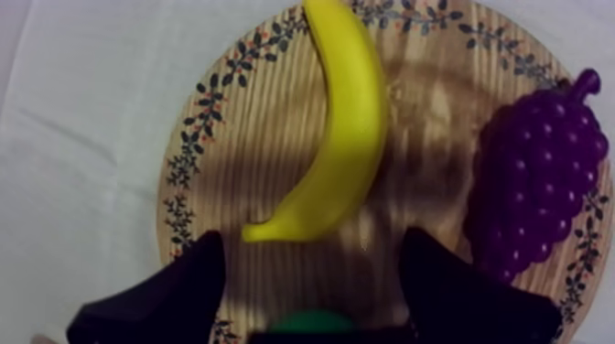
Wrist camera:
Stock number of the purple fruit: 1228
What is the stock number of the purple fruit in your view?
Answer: The purple fruit's stock number is 1228.
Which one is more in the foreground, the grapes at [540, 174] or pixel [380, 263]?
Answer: the grapes at [540, 174]
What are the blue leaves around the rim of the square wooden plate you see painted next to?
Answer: The plate is round, not square.
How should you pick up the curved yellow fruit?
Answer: Grip it gently across its middle.
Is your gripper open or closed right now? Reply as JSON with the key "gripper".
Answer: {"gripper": "open"}
